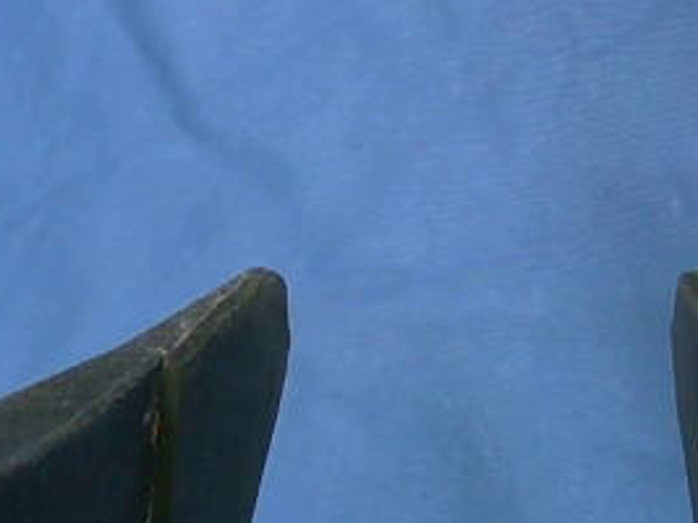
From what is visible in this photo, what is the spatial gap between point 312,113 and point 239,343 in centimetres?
18.6

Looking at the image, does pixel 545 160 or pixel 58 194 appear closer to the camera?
pixel 545 160

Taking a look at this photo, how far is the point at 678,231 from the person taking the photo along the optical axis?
260 millimetres

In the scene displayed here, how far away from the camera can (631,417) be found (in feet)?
0.85

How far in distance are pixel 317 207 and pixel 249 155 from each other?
2.8 centimetres

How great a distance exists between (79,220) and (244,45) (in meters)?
0.07

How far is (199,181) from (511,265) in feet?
0.33

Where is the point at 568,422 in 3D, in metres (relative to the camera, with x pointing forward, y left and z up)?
(0.266, -0.057, -0.042)

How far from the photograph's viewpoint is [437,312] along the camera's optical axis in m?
0.28

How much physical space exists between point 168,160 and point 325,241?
0.06m

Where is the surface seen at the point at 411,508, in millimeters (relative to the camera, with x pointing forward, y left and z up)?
(280, -17, -65)

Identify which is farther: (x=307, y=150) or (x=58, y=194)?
(x=58, y=194)

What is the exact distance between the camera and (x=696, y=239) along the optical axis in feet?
0.85

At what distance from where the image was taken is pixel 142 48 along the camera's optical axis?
335mm

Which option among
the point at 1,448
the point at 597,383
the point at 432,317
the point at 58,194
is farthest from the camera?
the point at 58,194

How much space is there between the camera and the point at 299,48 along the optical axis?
0.31 m

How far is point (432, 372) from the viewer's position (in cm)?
28.3

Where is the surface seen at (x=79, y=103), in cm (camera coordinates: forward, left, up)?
(34.2, 8.4, 5.1)

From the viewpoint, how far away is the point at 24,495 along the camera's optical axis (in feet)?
0.26

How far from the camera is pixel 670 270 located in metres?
0.26

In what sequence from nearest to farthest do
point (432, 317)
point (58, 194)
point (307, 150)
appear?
point (432, 317), point (307, 150), point (58, 194)

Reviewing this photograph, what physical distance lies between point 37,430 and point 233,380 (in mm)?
38

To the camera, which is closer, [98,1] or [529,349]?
[529,349]
